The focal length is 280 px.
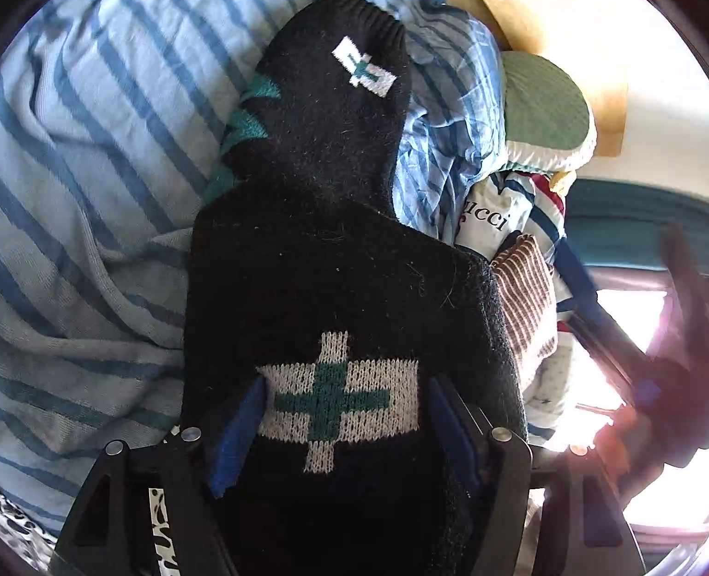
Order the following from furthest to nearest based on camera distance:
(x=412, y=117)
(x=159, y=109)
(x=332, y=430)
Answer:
(x=412, y=117) > (x=159, y=109) > (x=332, y=430)

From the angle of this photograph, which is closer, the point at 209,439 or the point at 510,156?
the point at 209,439

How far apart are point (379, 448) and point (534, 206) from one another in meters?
0.623

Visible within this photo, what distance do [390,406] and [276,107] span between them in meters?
0.204

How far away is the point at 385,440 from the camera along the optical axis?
0.106 metres

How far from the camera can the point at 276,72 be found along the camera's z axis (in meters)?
0.171

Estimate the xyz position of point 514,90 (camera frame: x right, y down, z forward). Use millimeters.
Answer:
(346, -429, 430)

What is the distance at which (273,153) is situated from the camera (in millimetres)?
162

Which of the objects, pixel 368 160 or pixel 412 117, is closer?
pixel 368 160

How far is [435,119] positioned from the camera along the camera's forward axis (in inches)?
14.03

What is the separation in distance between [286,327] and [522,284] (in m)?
0.384

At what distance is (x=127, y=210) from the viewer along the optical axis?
15.3cm

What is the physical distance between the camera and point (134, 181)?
0.506ft

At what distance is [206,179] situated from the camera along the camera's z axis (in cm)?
19.7

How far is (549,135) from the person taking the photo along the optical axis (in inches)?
15.95

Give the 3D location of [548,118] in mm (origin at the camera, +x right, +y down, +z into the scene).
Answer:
(394, -350, 400)

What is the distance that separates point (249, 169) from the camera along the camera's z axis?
0.159 m

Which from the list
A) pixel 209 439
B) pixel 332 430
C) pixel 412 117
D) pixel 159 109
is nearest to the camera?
pixel 209 439

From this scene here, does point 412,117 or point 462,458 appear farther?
point 412,117

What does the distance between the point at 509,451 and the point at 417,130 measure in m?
0.392

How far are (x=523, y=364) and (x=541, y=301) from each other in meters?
0.109

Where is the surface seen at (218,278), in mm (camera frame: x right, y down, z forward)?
(-72, -6, 139)

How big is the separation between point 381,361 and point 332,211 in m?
0.086
